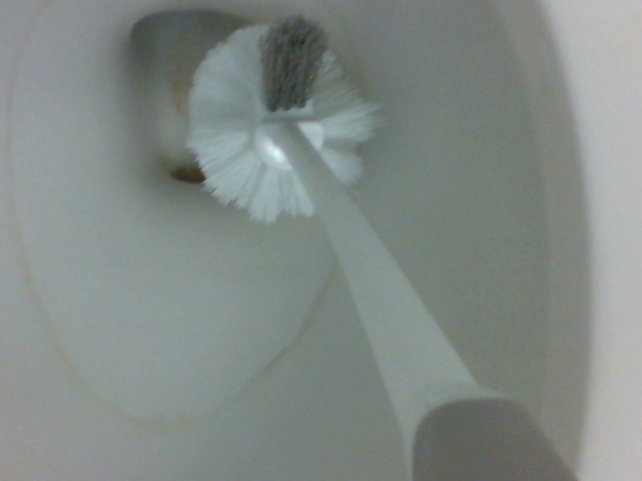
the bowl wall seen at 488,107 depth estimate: 0.33 m.
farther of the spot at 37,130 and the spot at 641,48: The spot at 37,130.
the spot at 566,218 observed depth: 0.29 m.
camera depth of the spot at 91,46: 0.46 m.
